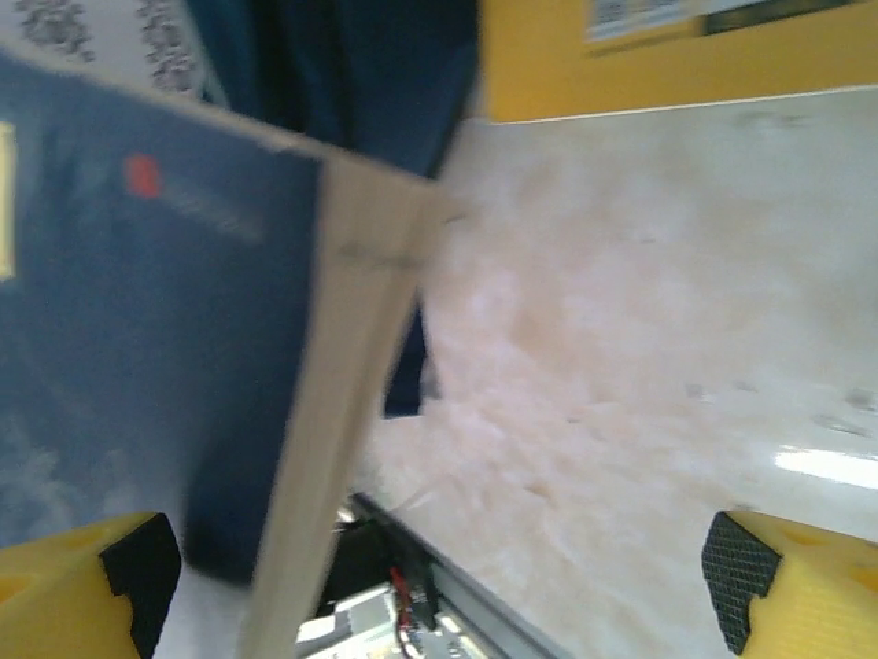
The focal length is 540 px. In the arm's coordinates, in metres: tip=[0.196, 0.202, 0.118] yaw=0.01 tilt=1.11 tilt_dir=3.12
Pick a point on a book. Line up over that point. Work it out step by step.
Book: pixel (139, 316)
Where the gripper would land: (811, 397)
Offset right in the picture ≈ -0.031 m
Offset up in the picture ≈ 0.037 m
Picture right, in the arm's axes = (cos(yaw), sin(yaw)) = (cos(0.01), sin(0.01)) = (1.000, 0.010)
Picture up, in the arm's axes = (-sin(yaw), cos(yaw)) = (-0.010, 1.000)
Move = offset right × picture right + offset up × picture up = -0.031 × (1.000, 0.010) + 0.037 × (-0.010, 1.000) = (-0.031, 0.037) m
Target = tip + move = (0.196, 0.202) + (-0.031, 0.037) = (0.165, 0.239) m
Length of the move = √((-0.031)² + 0.037²) = 0.048 m
Lined up before the move (within 0.02 m)? 0.048 ≥ 0.02, so no
